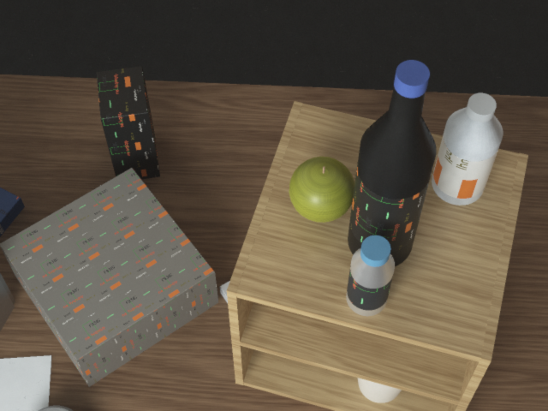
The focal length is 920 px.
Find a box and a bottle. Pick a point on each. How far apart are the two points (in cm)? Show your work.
Box: pixel (111, 275), depth ≈ 126.8 cm
Bottle: pixel (394, 167), depth ≈ 89.4 cm
Difference across the image ≈ 36.4 cm
Depth difference = 126.8 − 89.4 = 37.4 cm
Straight-line distance = √(difference across the image² + depth difference²) = √(36.4² + 37.4²) = 52.2 cm
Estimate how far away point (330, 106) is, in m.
1.545
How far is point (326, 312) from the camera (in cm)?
103.1
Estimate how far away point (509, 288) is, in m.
1.366
